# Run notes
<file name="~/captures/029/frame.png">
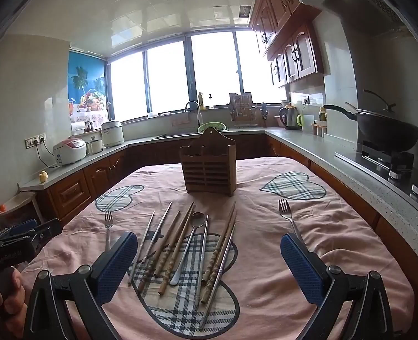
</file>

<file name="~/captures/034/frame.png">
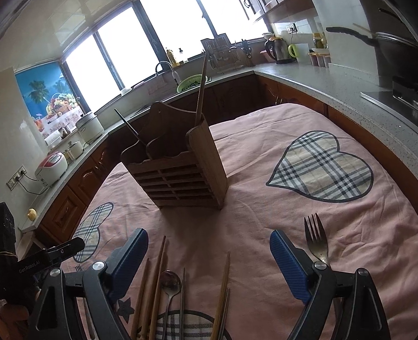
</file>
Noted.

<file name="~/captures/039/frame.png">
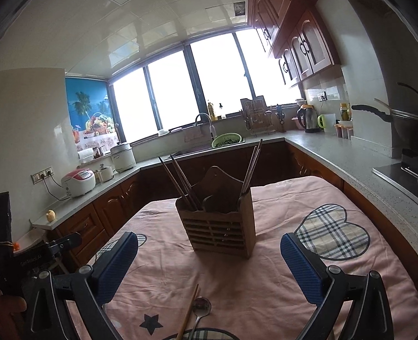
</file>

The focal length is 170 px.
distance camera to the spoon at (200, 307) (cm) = 21.2
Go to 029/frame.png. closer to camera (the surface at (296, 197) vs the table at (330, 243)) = table at (330, 243)
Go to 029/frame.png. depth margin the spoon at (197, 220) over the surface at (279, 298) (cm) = 19.3
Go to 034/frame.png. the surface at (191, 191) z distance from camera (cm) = 25.9
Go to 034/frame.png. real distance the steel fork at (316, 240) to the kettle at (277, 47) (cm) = 163.6
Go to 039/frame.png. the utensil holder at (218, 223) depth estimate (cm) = 30.4
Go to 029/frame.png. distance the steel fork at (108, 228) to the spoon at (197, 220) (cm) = 21.4
